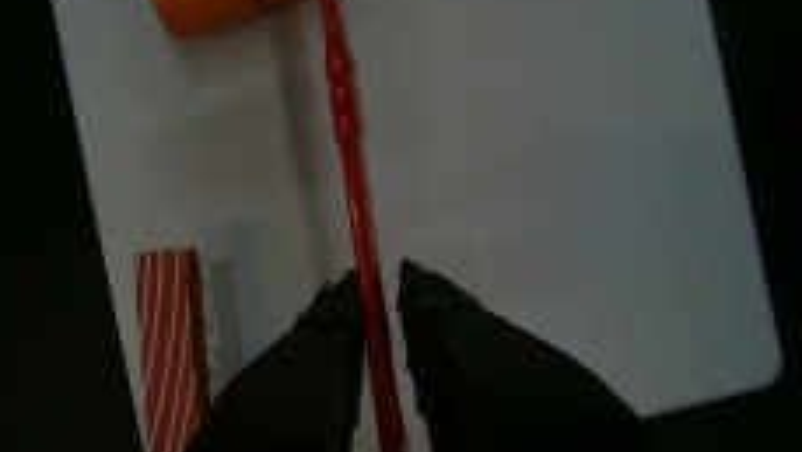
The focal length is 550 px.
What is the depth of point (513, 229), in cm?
22.0
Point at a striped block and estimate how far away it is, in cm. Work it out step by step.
Location: (169, 282)
Edges: (141, 371), (204, 367)
Apparent span = √((204 − 141)² + (371 − 367)²) = 63 px
Physical span ≈ 2.6 cm
Depth = focal length × physical span ÷ apparent span = 550 × 2.6 ÷ 63 = 22.7 cm
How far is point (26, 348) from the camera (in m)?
0.263
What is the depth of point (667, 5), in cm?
20.9
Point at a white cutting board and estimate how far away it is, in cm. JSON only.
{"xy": [551, 131], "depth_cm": 21.7}
